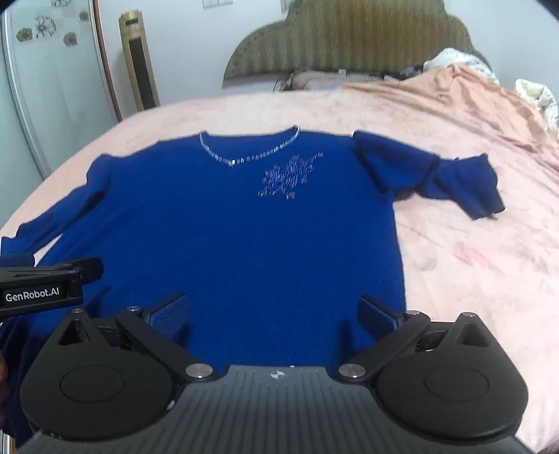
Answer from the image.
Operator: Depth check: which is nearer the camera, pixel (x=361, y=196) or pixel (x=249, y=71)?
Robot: pixel (x=361, y=196)
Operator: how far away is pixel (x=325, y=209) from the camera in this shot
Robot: approx. 26.8 centimeters
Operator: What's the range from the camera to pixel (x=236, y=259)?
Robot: approx. 22.4 centimeters
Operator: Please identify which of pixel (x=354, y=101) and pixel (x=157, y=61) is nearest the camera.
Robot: pixel (x=354, y=101)
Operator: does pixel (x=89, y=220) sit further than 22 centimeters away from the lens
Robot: yes
